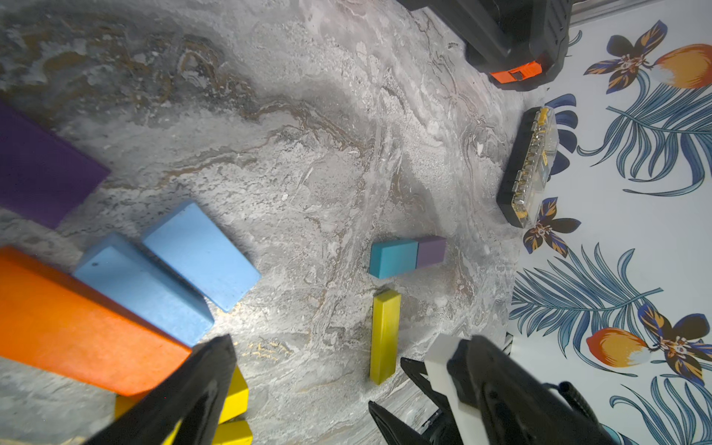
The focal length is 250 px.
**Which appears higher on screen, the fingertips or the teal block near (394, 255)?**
the teal block near (394, 255)

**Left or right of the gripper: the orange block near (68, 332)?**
left

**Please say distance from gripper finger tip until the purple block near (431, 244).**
roughly 21.6cm

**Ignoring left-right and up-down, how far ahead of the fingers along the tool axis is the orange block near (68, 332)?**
roughly 1.1cm

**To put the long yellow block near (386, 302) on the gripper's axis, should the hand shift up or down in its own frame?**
down

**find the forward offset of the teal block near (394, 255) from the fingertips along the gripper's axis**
roughly 14.0cm

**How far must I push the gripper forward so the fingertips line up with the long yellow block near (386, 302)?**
roughly 12.3cm

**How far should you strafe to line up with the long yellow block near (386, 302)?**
right 3.7cm

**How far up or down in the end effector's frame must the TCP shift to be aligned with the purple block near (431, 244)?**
down 7.5cm

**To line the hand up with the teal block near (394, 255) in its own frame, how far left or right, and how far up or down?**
right 4.4cm, down 6.0cm

